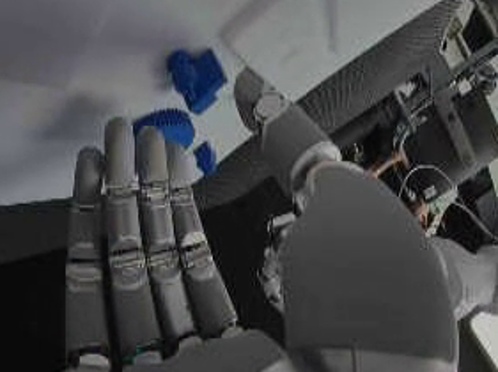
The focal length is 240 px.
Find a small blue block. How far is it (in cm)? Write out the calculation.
Location: (197, 80)
Endpoints: (176, 88), (221, 66)
Span in pixels = sqrt((221 - 176)**2 + (88 - 66)**2) = 50 px
Actual span ~ 2.6 cm
Depth = focal length * actual span / span in pixels = 240 * 2.6 / 50 = 12.5 cm
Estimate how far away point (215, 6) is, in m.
0.101
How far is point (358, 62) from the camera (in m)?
0.261
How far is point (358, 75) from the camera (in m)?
0.298
